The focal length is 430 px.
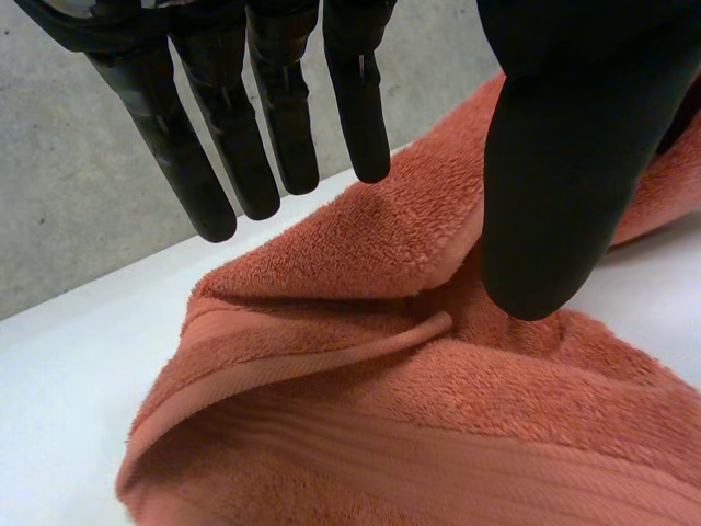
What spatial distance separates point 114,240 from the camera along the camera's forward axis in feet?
2.036

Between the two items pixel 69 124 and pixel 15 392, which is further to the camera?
pixel 69 124

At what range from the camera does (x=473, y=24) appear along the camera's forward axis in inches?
35.82

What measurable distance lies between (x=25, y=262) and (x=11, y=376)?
262 millimetres

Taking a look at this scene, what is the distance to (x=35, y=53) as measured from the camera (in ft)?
1.755

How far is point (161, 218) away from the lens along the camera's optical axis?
650 mm

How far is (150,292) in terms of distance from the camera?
0.471 meters

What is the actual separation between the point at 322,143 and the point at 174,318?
0.486 metres

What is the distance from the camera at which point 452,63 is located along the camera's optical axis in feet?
2.946

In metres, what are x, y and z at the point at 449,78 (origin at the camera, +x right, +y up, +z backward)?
(0.206, 0.396, -0.900)

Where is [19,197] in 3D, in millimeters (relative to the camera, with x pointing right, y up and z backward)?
(-431, 89, -552)

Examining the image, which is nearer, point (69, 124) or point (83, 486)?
point (83, 486)

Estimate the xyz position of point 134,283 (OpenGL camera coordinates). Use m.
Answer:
(-0.267, -0.020, -0.527)

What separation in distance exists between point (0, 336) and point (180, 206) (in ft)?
0.922

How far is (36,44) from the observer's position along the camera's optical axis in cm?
53.4

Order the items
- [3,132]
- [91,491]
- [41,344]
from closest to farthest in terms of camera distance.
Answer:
[91,491], [41,344], [3,132]

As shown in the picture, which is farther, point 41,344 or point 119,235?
point 119,235

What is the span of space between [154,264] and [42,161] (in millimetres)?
195

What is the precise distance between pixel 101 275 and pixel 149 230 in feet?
0.304

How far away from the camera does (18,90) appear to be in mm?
532

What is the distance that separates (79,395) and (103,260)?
37.1 centimetres

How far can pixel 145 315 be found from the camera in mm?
409

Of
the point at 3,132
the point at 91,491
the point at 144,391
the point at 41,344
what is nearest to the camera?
the point at 91,491
